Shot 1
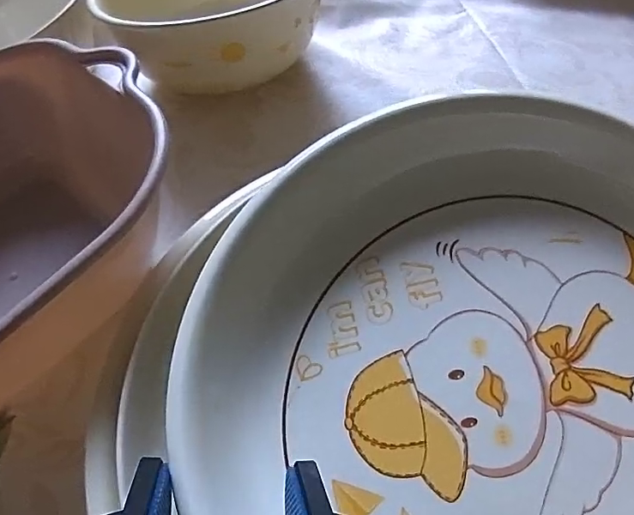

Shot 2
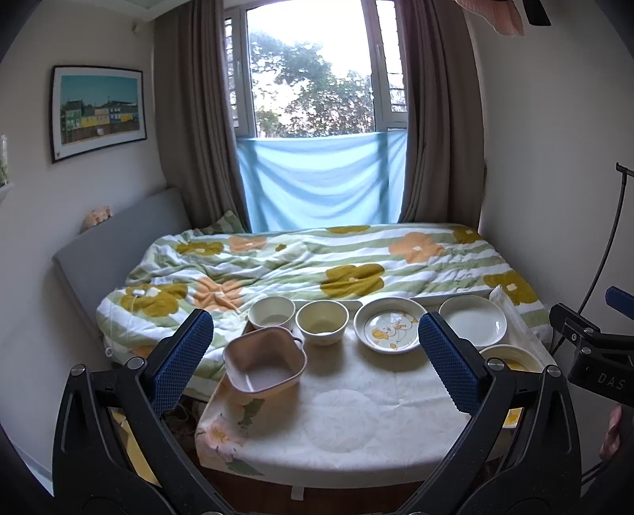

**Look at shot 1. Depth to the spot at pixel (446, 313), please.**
approx. 0.156 m

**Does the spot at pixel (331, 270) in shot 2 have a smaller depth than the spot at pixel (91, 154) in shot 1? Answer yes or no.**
no

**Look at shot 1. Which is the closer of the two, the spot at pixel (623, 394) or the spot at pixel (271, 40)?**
the spot at pixel (623, 394)

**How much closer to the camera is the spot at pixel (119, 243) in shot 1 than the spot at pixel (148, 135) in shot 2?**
1.045 m

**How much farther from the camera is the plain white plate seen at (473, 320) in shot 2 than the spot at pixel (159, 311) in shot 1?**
0.382 m

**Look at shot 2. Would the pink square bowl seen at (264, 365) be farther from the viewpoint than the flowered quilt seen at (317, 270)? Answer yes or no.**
no

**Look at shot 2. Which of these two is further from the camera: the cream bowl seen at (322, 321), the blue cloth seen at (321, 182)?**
the blue cloth

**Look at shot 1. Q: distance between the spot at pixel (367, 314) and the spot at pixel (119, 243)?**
approx. 0.074 m

